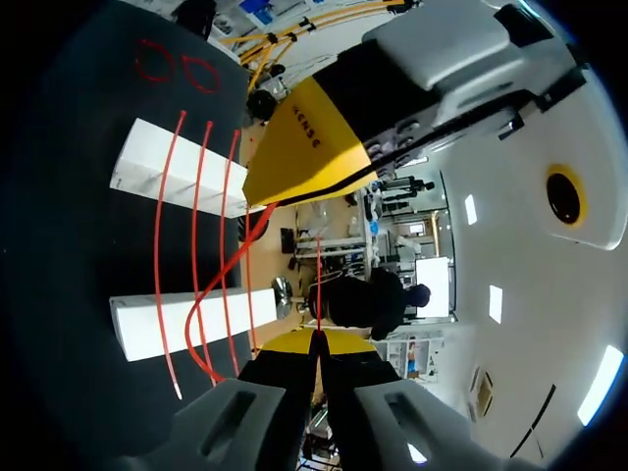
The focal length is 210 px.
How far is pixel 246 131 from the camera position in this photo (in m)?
1.549

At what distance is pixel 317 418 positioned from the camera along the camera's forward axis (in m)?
1.743

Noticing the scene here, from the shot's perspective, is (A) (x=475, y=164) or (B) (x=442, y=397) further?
(B) (x=442, y=397)

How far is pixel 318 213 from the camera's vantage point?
8.637 ft

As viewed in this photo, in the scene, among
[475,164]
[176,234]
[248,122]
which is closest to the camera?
[176,234]

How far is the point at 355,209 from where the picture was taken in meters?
4.292

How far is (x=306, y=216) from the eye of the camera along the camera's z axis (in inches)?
92.15

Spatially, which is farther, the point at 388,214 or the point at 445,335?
the point at 388,214

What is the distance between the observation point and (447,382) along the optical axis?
3.142 metres

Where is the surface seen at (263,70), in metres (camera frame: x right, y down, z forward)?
(-0.534, -1.628, 1.433)

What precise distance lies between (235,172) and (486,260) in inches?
163.29

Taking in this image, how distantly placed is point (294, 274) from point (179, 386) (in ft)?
5.850

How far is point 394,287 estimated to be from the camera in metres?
1.441

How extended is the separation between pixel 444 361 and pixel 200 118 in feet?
16.788

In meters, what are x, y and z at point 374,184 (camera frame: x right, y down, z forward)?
(0.523, -0.523, 1.871)

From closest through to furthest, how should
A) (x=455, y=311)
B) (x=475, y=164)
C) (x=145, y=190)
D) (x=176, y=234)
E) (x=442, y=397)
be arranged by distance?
1. (x=145, y=190)
2. (x=176, y=234)
3. (x=475, y=164)
4. (x=442, y=397)
5. (x=455, y=311)

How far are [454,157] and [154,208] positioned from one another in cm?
548.7

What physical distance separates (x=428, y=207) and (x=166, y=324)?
597.9cm

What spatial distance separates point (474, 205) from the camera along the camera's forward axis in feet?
10.845

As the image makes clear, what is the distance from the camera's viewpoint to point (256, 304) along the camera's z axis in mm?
326

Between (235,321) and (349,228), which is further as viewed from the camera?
(349,228)

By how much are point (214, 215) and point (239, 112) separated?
0.305m

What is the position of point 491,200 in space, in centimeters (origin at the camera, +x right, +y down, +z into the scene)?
(280.6, -64.3, 246.7)
